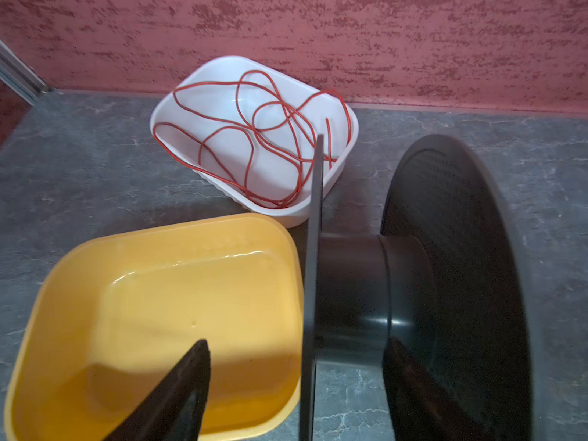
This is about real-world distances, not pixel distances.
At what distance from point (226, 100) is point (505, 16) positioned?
0.348 metres

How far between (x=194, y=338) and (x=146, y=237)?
4.32 inches

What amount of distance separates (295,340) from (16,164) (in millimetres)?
508

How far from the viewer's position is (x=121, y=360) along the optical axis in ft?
0.859

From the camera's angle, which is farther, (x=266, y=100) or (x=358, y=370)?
(x=266, y=100)

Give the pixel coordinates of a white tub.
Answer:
(325, 186)

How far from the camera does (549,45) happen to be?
285mm

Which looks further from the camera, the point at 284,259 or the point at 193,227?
the point at 284,259

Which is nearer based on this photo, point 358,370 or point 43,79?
point 358,370

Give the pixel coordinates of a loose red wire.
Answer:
[253,148]

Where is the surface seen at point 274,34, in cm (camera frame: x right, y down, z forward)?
(-2.6, -23.4, 32.7)

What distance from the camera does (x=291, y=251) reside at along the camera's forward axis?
22.5cm

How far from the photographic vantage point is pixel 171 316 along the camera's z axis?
0.273 metres

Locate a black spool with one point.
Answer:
(352, 298)

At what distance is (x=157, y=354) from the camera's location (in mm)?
260

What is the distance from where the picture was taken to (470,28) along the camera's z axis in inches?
11.17

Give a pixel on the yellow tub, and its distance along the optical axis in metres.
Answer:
(173, 229), 0.247 metres

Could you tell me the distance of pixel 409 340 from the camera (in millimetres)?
127

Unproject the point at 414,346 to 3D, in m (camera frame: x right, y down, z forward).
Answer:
(0.061, 0.059, 0.127)

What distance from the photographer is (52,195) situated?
14.19 inches

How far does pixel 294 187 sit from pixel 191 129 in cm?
17.8
